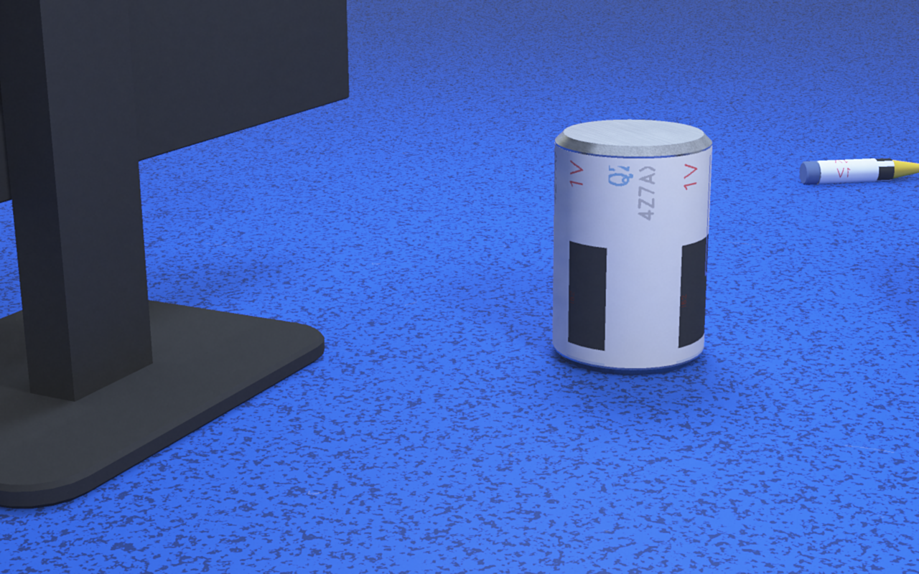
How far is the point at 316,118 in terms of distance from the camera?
53.75 inches

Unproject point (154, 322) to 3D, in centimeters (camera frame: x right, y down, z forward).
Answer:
(-15.4, 1.8, 75.8)

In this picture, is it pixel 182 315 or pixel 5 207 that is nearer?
pixel 182 315

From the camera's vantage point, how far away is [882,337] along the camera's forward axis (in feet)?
2.48

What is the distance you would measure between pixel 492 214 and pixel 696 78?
0.63 meters

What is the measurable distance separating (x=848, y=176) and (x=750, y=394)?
1.471 feet

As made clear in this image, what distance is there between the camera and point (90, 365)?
0.66 meters

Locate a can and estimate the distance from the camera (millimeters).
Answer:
(630, 245), 685 millimeters

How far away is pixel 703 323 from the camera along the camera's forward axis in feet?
2.37

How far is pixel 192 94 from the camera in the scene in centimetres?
74.5

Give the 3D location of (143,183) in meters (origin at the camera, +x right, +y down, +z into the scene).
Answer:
(-0.235, -0.077, 1.111)

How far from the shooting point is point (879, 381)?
0.70 meters

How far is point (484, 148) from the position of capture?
1.23 m

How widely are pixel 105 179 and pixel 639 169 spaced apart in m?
0.24

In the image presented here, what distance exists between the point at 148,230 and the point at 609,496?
490 millimetres

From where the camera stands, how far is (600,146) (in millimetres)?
680

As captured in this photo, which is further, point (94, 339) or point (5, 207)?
point (5, 207)

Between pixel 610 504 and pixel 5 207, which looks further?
pixel 5 207
